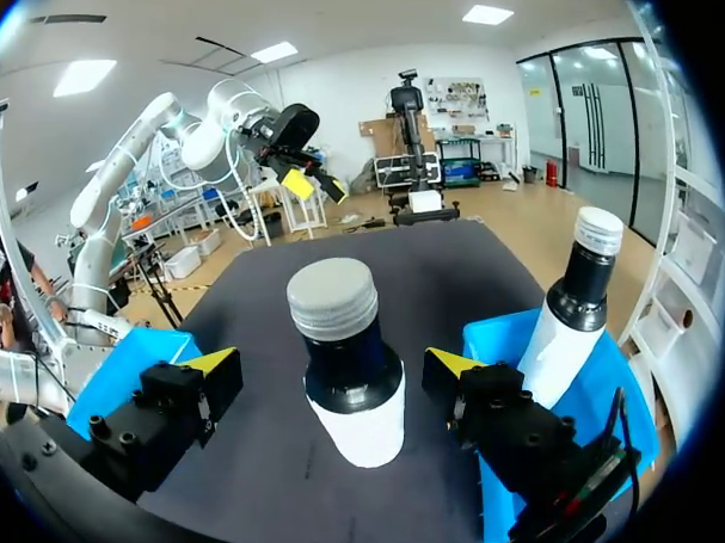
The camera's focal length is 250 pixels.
Let me check the distance from the bottle at 346,368 to the surface at 210,124. 1.7 ft
What's the extra depth of the surface at 435,108 beyond the surface at 370,368? 10.8 ft
Estimate depth: the surface at 518,189. 10.2 ft
Quick one: the bottle at 346,368 or the surface at 454,81, which is farther out from the camera? the surface at 454,81
